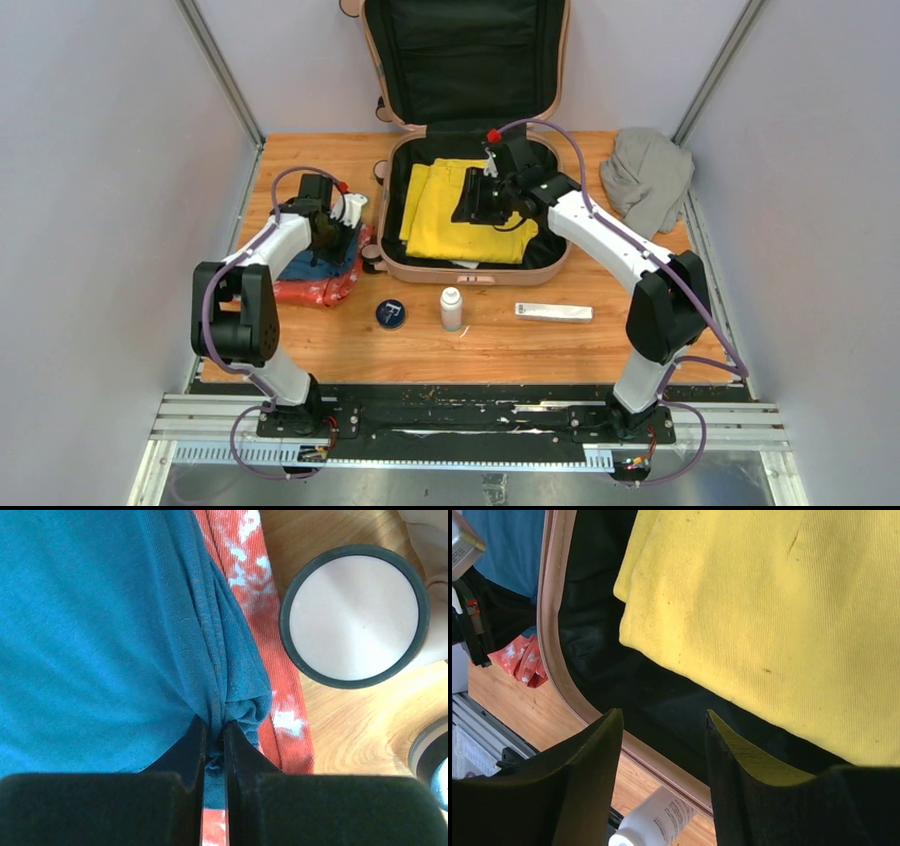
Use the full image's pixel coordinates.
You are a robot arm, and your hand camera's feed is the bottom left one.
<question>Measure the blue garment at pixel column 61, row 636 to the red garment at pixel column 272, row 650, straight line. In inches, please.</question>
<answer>4 in.</answer>
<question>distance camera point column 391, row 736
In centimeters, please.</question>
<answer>20 cm.</answer>
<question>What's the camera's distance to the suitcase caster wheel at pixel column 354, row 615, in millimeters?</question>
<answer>112 mm.</answer>
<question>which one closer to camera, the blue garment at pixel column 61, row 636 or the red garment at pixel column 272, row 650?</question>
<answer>The blue garment.</answer>
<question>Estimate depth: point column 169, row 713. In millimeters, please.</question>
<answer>141 mm.</answer>
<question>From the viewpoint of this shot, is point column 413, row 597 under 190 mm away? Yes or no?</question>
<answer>Yes.</answer>
